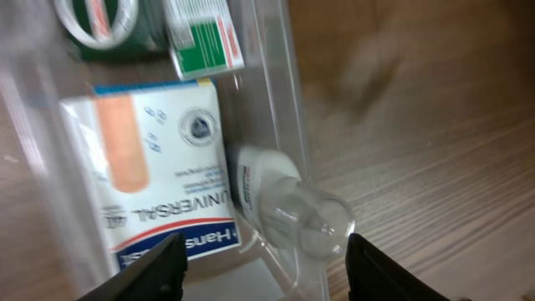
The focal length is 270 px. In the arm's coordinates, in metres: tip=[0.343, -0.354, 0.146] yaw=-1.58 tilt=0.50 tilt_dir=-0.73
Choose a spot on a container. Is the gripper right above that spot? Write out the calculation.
Container: pixel (259, 272)
Spot straight below the gripper: (224, 194)
Error right in the image: about 0.050 m
Error up in the image: about -0.103 m
Image right, in the arm's axes = (cos(yaw), sin(yaw)) = (cos(-1.58), sin(-1.58)) = (-0.009, -1.000)
Image up, in the arm's axes = (-sin(yaw), cos(yaw)) = (1.000, -0.009)
Move = error right * image right + error up * image up = 0.050 * (-0.009, -1.000) + (-0.103) * (1.000, -0.009) = (-0.103, -0.049) m
Target = tip + move = (0.343, -0.354) + (-0.103, -0.049) = (0.240, -0.403) m
Distance to move = sqrt((-0.103)^2 + (-0.049)^2) = 0.114 m
Lined up (within 0.02 m)? 0.114 >= 0.02, so no
